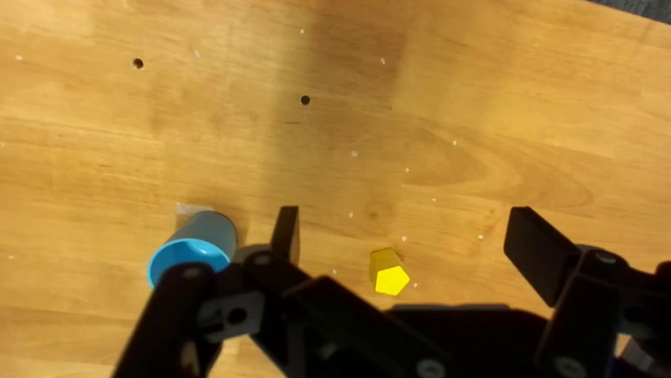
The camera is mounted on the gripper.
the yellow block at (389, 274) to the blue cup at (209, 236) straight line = 207 mm.
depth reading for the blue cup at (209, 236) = 371 mm.
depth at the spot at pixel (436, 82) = 405 mm.
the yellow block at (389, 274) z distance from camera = 449 mm.
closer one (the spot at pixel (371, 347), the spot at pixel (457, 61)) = The spot at pixel (371, 347).
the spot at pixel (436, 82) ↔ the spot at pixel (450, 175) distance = 107 mm.
